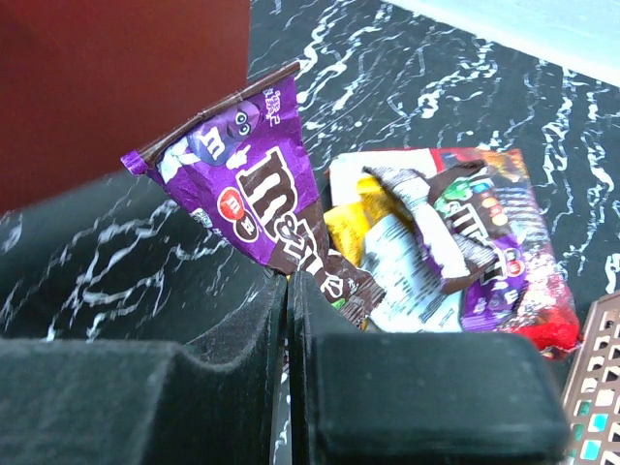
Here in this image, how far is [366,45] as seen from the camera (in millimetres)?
525

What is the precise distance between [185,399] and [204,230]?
0.348 metres

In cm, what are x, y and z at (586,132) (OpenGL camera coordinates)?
(34.4, 13.0, -47.0)

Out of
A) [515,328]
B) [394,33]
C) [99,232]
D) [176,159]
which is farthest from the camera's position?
[394,33]

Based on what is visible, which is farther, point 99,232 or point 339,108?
point 339,108

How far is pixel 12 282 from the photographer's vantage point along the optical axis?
0.340m

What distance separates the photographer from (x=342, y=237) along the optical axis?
312mm

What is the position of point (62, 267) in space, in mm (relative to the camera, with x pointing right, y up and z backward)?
(-229, -29, -349)

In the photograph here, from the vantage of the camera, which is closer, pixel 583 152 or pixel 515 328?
pixel 515 328

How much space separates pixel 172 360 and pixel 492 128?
507 mm

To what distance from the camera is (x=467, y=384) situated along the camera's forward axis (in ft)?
0.104

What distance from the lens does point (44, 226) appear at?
368 mm

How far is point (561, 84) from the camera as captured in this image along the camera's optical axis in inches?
20.05

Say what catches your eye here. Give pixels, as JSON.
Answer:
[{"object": "purple packet", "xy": [257, 203]}]

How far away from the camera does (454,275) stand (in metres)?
0.236

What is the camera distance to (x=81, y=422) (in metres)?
0.029

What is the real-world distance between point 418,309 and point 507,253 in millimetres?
74

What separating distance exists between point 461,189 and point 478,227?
3.5 centimetres
